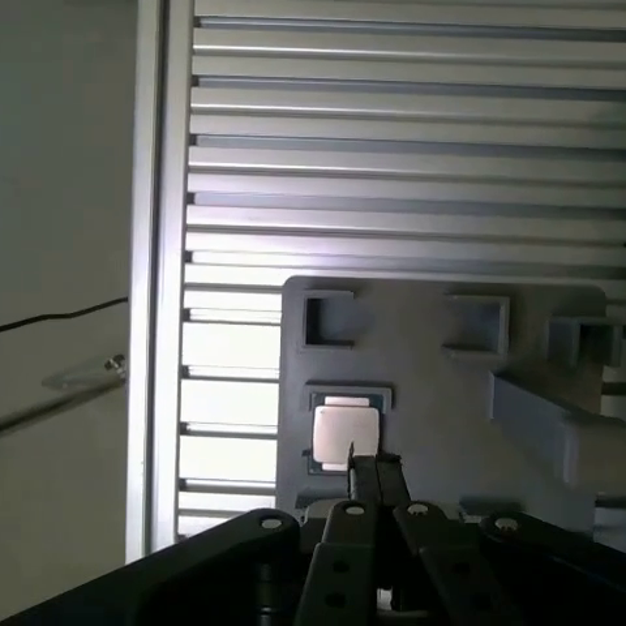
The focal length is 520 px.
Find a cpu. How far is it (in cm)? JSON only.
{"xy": [344, 434], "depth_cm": 33.3}
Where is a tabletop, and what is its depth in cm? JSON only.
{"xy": [411, 158], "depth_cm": 34.8}
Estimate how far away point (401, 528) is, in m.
0.111
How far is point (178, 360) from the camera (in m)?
0.355
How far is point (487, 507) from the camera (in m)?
0.349
